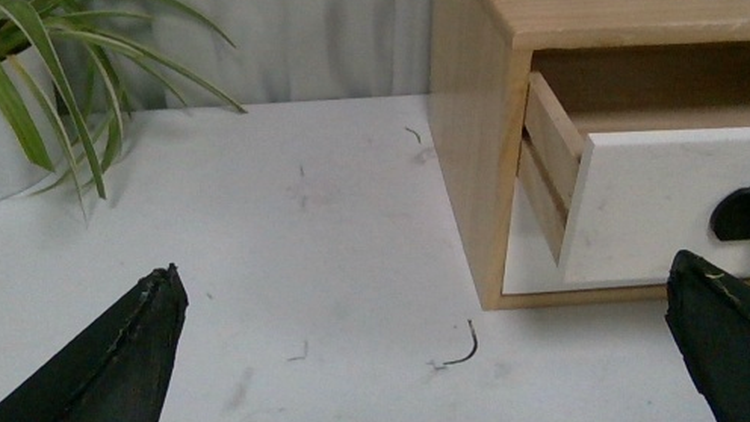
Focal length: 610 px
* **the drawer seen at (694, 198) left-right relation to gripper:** right
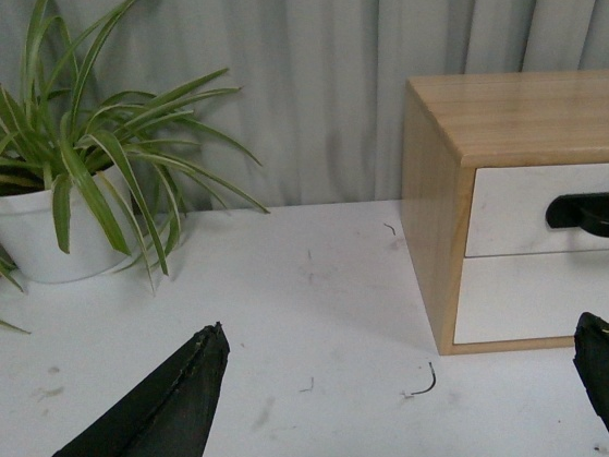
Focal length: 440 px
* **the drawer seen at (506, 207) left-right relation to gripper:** right
